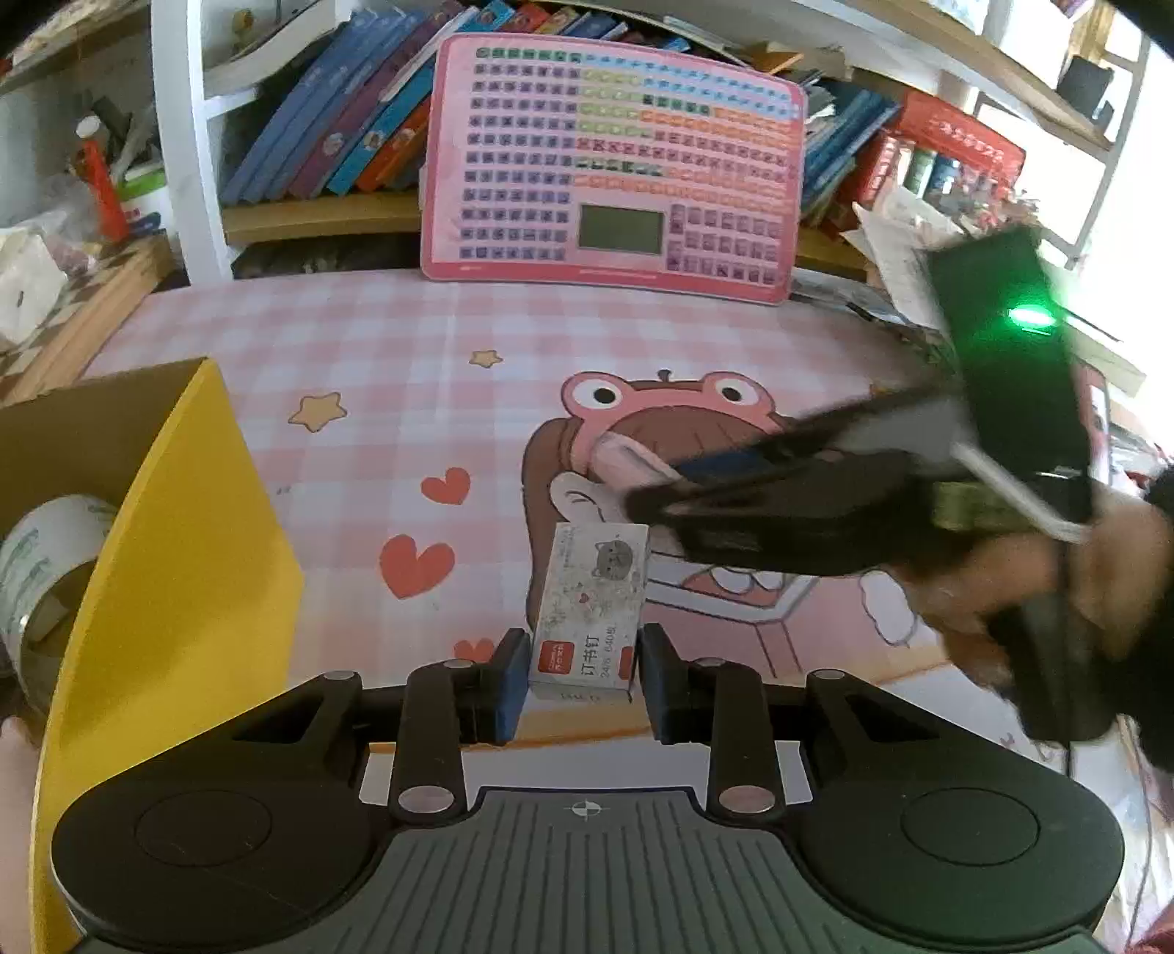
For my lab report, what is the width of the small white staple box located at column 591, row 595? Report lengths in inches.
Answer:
1.1 in
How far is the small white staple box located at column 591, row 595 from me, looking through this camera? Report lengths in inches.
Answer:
5.8 in
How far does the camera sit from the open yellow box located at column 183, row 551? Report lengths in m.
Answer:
0.117 m
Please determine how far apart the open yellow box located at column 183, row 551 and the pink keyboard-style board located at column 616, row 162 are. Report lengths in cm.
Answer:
40.6 cm
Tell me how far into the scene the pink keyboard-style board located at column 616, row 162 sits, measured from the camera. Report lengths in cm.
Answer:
37.4 cm
